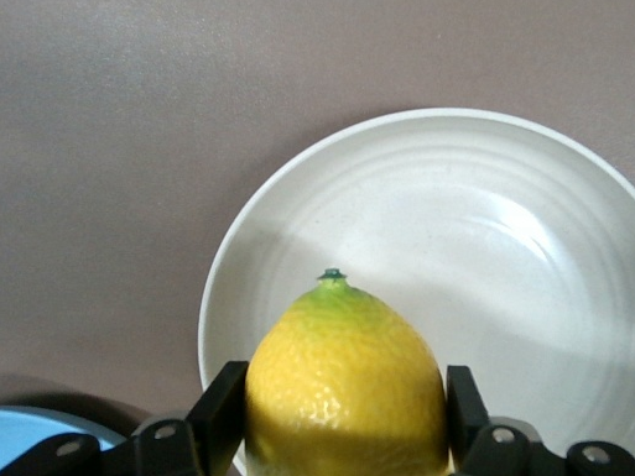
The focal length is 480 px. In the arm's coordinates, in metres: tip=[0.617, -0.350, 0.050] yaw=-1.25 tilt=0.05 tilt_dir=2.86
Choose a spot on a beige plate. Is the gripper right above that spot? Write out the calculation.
Beige plate: at (535, 238)
Where the gripper would land: (347, 399)
Error right in the picture ≈ 0.077 m
Error up in the picture ≈ 0.047 m
Picture right, in the arm's axes = (cos(yaw), sin(yaw)) = (cos(-1.25), sin(-1.25)) = (0.315, -0.949)
Picture up, in the arm's axes = (-sin(yaw), cos(yaw)) = (0.949, 0.315)
Move = error right * picture right + error up * picture up = 0.077 * (0.315, -0.949) + 0.047 * (0.949, 0.315) = (0.069, -0.058) m
Target = tip + move = (0.617, -0.350) + (0.069, -0.058) = (0.686, -0.408) m
Distance to move = sqrt(0.069^2 + (-0.058)^2) = 0.090 m
Lined up (within 0.02 m)? 0.090 >= 0.02, so no
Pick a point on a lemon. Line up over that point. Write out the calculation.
Lemon: at (345, 392)
Where the gripper would land: (347, 399)
Error right in the picture ≈ 0.004 m
Error up in the picture ≈ 0.023 m
Picture right, in the arm's axes = (cos(yaw), sin(yaw)) = (cos(-1.25), sin(-1.25)) = (0.315, -0.949)
Picture up, in the arm's axes = (-sin(yaw), cos(yaw)) = (0.949, 0.315)
Move = error right * picture right + error up * picture up = 0.004 * (0.315, -0.949) + 0.023 * (0.949, 0.315) = (0.023, 0.003) m
Target = tip + move = (0.617, -0.350) + (0.023, 0.003) = (0.640, -0.347) m
Distance to move = sqrt(0.023^2 + 0.003^2) = 0.023 m
Lined up already (within 0.02 m)? 0.023 >= 0.02, so no
